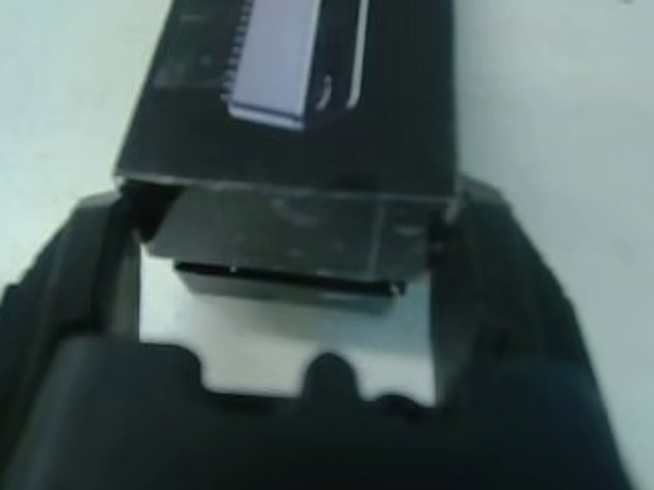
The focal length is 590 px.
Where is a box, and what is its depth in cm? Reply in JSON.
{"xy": [287, 164], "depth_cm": 9.6}
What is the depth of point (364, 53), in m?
0.107
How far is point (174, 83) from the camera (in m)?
0.106
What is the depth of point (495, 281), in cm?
8.1
